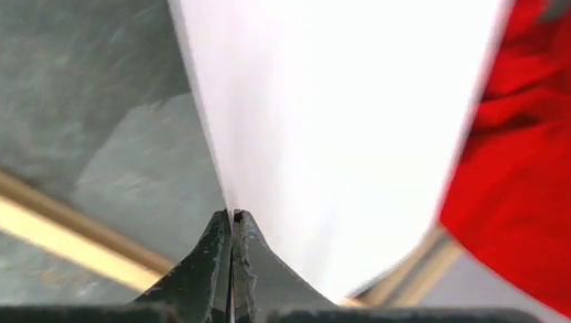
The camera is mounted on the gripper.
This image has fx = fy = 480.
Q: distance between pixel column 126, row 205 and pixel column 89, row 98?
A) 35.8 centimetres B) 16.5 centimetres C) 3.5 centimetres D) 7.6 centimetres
D) 7.6 centimetres
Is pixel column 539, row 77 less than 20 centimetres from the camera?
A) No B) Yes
A) No
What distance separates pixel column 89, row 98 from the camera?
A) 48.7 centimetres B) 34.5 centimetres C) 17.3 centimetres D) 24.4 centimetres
D) 24.4 centimetres
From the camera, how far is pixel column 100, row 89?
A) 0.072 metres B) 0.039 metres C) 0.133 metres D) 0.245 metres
D) 0.245 metres
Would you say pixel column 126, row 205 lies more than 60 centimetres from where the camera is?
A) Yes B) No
B) No
